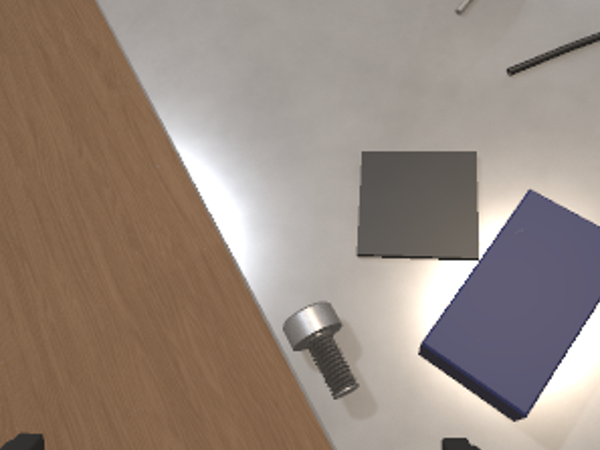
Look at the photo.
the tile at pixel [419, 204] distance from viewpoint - 352mm.
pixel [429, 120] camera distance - 379mm.
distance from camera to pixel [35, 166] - 1229mm.
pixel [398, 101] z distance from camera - 387mm.
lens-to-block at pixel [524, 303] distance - 294mm.
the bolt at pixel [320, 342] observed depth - 313mm.
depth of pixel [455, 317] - 296mm.
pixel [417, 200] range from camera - 353mm.
